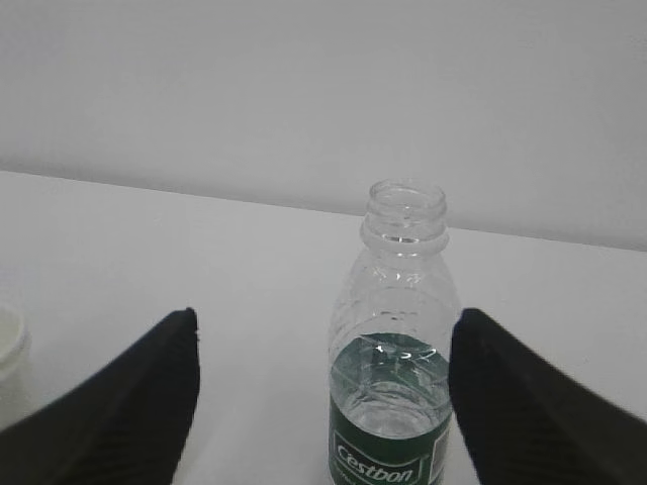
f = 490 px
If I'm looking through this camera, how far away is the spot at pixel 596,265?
Around 0.444 meters
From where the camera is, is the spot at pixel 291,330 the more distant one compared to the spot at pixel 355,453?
Yes
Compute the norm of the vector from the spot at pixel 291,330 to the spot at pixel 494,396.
Around 0.284 meters
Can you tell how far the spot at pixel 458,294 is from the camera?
Around 0.407 meters
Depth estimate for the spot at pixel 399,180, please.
Around 0.515 meters
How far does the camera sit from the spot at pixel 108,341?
Around 0.357 meters
